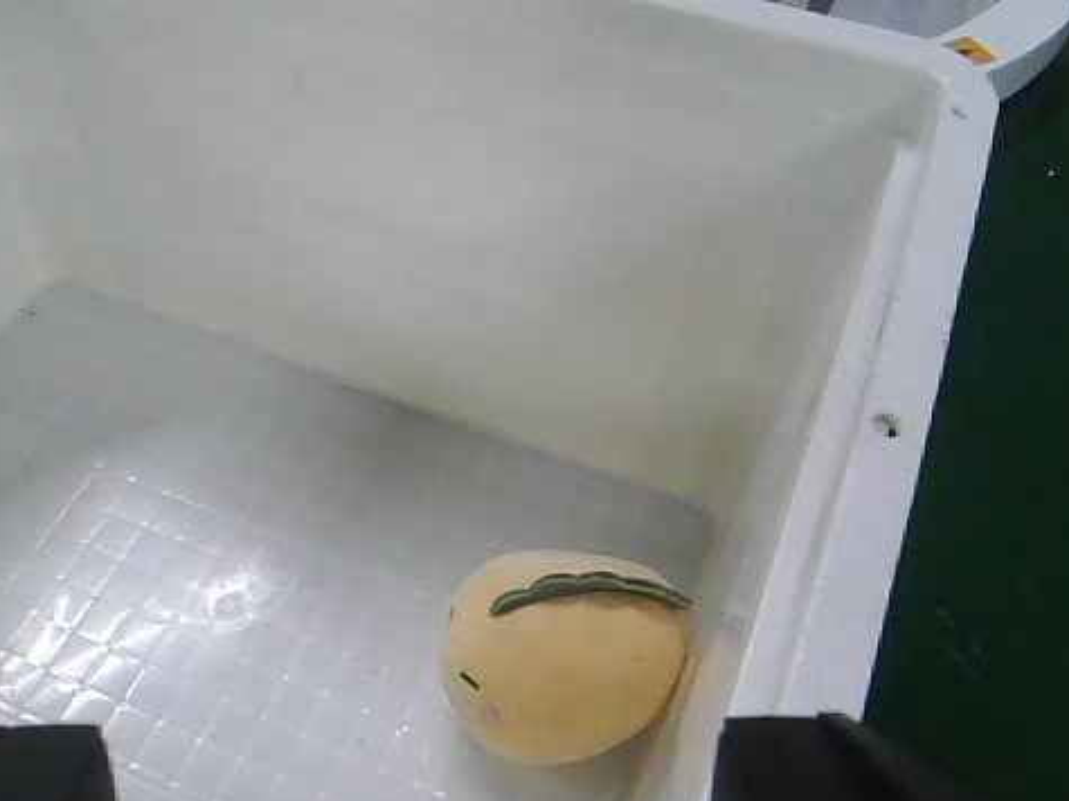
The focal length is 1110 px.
Q1. Wider than 10 centimetres? I mean the yellow plush fruit. Answer yes or no.
A1. no

Q2. Looking at this photo, what's the depth of the yellow plush fruit? Round it. Don't use digits.
A2. thirty-six centimetres

